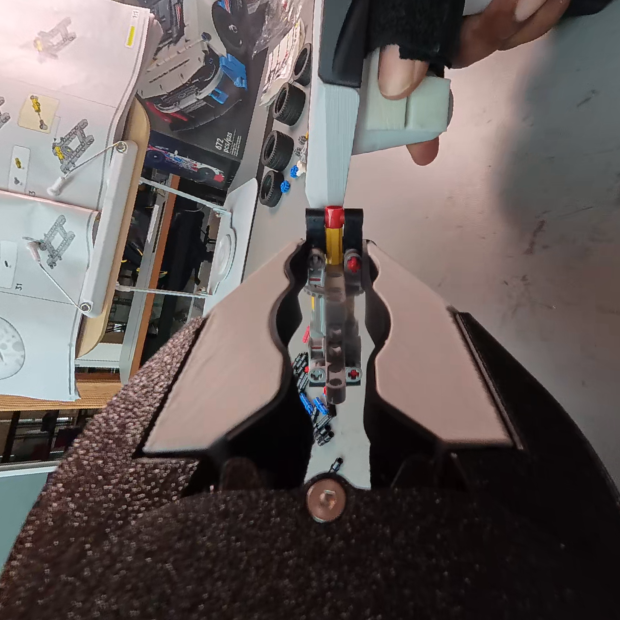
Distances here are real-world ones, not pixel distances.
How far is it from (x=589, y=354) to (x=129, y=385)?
15.2 cm

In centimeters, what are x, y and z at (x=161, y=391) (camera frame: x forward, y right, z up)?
(7.8, -3.0, -1.6)

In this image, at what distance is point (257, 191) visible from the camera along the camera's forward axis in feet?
1.565

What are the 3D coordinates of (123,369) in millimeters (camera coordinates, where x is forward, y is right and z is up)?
(1940, -949, -285)

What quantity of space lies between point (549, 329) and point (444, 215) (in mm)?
86

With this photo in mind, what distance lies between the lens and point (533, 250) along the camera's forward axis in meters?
0.144

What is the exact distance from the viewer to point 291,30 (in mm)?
428

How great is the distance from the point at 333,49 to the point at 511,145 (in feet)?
0.359

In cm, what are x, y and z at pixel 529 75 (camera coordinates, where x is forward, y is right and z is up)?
(15.2, 11.1, 11.9)

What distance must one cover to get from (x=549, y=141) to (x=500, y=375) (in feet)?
0.437

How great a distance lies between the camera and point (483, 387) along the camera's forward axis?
0.073 metres

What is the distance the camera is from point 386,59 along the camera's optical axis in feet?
0.354

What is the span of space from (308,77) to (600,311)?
1.273ft

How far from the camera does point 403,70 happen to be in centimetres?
10.8

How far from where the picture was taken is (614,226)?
0.387 ft

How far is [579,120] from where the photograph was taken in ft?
0.429

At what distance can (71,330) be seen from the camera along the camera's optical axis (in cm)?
44.2
